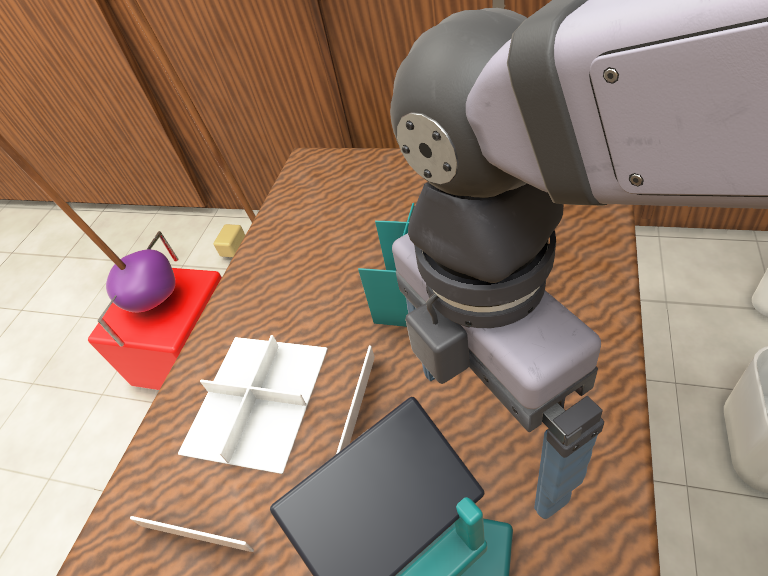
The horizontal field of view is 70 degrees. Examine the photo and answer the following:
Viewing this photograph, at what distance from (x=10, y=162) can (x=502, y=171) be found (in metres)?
2.891

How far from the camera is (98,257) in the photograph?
7.714ft

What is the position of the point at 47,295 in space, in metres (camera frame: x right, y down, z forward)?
(-1.385, 0.031, 2.242)

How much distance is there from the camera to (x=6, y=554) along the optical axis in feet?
5.058

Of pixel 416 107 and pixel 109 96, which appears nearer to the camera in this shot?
pixel 416 107

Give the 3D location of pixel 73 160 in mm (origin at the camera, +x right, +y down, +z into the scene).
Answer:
(-1338, -549, 2346)

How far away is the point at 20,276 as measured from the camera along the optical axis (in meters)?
2.351

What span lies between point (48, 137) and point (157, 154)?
19.66 inches

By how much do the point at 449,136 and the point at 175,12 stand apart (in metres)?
1.904

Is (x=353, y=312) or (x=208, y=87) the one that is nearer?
(x=353, y=312)

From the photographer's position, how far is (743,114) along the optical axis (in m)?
0.122

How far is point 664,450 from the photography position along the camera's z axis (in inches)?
56.69

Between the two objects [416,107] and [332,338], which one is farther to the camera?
[332,338]

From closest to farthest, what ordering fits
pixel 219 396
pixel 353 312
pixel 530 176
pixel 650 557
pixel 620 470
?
pixel 530 176, pixel 650 557, pixel 620 470, pixel 219 396, pixel 353 312

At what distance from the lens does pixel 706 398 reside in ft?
4.967

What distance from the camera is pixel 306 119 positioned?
1.957 metres

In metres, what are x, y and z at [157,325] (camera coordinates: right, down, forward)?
(-0.684, 0.113, 1.643)

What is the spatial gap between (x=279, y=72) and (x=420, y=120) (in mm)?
1806

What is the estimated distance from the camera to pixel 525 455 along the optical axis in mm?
678

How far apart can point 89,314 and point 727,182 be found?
7.707ft

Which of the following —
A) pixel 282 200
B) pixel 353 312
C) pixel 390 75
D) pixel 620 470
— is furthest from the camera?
pixel 390 75

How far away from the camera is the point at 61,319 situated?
2.135 m

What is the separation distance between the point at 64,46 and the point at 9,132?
25.54 inches
